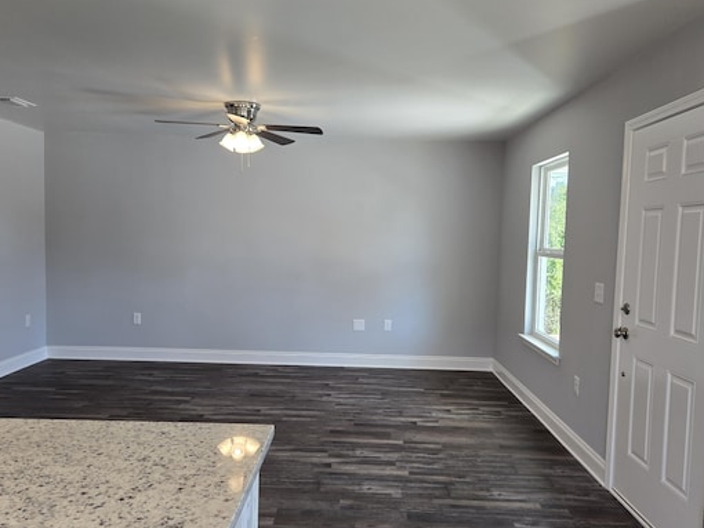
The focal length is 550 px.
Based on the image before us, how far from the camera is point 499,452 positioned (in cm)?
357

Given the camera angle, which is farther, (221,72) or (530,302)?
(530,302)

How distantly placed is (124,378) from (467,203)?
3844 mm

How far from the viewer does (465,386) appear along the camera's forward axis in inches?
204

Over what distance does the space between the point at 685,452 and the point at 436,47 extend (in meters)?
2.25

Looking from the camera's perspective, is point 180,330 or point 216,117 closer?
point 216,117

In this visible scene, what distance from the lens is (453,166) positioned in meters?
5.75

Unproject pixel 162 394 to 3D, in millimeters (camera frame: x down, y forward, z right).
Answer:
(1140, 4679, -1649)

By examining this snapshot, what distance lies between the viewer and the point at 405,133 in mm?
5282

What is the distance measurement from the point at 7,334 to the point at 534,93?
5084 mm

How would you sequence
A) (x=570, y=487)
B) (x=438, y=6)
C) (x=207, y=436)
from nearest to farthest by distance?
1. (x=207, y=436)
2. (x=438, y=6)
3. (x=570, y=487)

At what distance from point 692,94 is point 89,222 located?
17.8ft

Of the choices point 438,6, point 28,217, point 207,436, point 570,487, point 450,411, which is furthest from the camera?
point 28,217

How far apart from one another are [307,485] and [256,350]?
2988 mm

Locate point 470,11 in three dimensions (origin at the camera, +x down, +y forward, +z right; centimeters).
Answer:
(-110, 244, 51)

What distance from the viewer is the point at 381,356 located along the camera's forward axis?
5862 mm

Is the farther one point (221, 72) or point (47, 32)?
point (221, 72)

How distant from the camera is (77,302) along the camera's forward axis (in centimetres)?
583

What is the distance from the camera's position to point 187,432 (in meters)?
1.39

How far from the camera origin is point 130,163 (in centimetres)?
575

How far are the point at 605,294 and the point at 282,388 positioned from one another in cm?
293

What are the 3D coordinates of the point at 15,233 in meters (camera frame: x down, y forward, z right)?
(-0.29, 5.27, -3.26)

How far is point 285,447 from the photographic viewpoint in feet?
11.6
